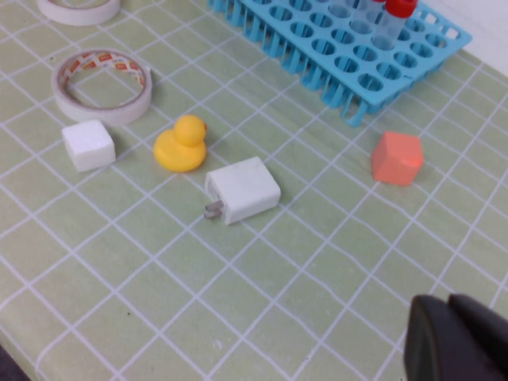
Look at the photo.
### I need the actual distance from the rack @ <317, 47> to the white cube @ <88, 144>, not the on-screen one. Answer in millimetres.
271 millimetres

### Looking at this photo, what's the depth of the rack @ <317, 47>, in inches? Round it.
21 inches

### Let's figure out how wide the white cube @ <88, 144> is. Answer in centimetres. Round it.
4 centimetres

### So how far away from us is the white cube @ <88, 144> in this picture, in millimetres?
415 millimetres

